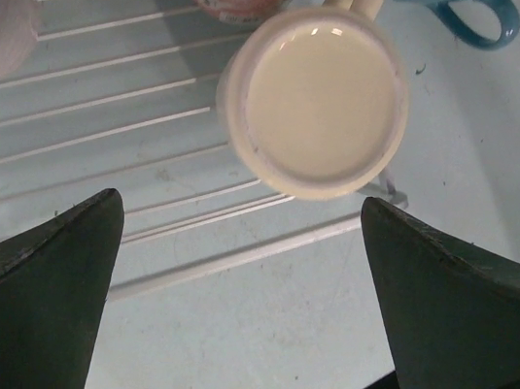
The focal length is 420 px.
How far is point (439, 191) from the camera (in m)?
0.39
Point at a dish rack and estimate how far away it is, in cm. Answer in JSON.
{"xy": [0, 150], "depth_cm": 30.4}
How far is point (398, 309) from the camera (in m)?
0.12
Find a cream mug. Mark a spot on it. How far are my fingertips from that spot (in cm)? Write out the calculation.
Where the fingertips would meet: pixel (239, 207), depth ≈ 14.9 cm
Cream mug: pixel (312, 92), depth ≈ 21.6 cm
Ahead = object depth − fingertip depth = 21.6 − 14.9 = 6.7 cm
Right of the fingertips ≈ 3.7 cm
Down from the fingertips ≈ -5.1 cm
Distance = √(ahead² + right² + down²) = √(6.7² + 3.7² + (-5.1)²) = 9.2 cm
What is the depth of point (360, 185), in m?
0.23
